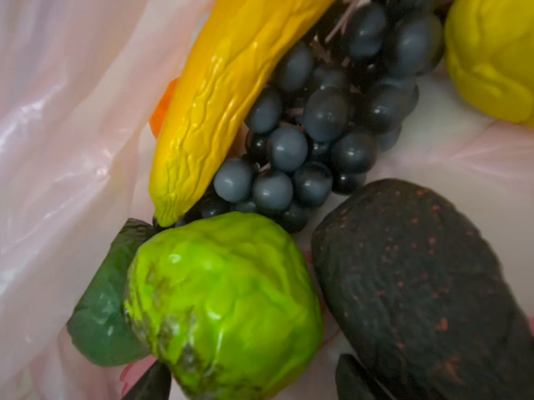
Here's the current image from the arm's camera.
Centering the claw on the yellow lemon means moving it 3.4 in right and 3.9 in up.
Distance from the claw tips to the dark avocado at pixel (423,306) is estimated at 2.4 in.
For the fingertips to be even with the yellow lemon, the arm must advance 1.2 in.
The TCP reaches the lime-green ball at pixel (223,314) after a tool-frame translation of 0.4 in left, 1.3 in up and 0.3 in back.
